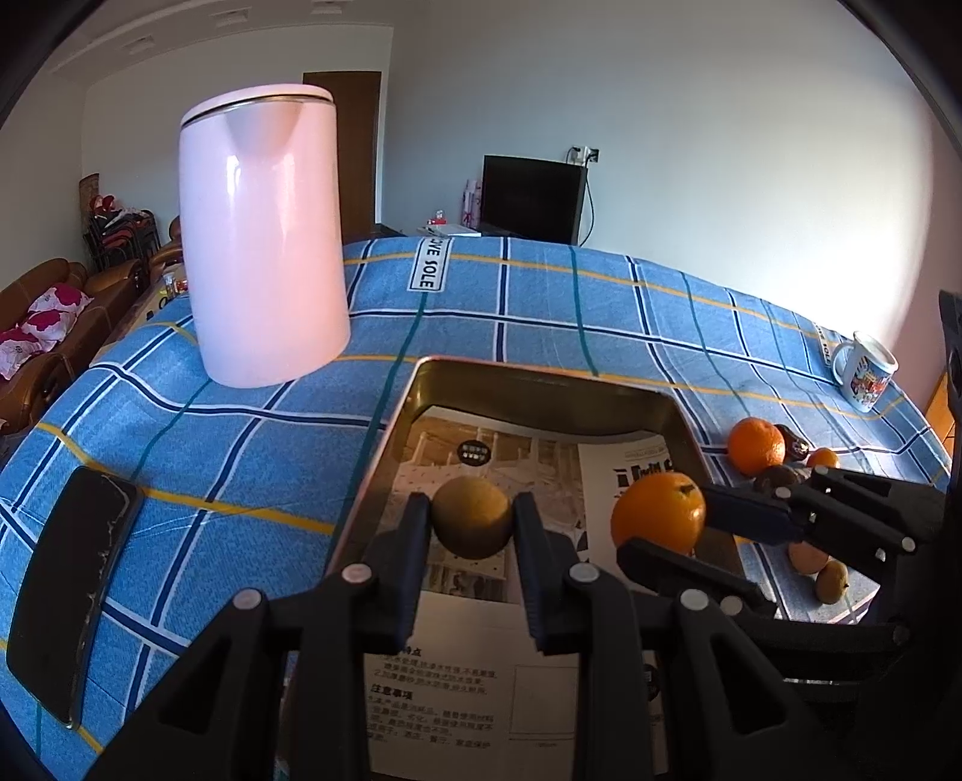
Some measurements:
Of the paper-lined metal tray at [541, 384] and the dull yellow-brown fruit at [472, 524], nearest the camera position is the dull yellow-brown fruit.
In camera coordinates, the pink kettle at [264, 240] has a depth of 0.19 m.
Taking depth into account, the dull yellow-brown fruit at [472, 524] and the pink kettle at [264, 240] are 0.21 m apart.
